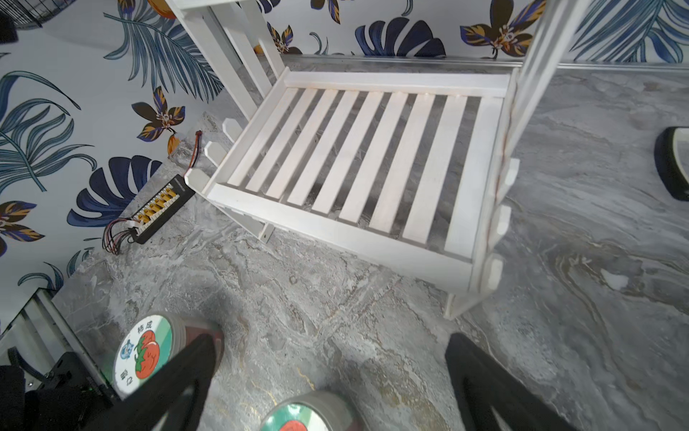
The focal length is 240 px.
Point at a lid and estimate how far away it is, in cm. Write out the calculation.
Pixel: (144, 351)
Opposite edges: (113, 377), (170, 325)
Size in pixels = √((170 − 113)² + (377 − 325)²) = 77 px
Actual size ≈ 8.6 cm
Distance = focal length × actual size / size in pixels = 240 × 8.6 / 77 = 26.8 cm
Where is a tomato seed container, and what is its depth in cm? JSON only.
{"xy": [161, 334], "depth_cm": 28.2}
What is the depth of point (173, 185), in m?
0.506
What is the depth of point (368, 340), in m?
0.299
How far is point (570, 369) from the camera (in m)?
0.240
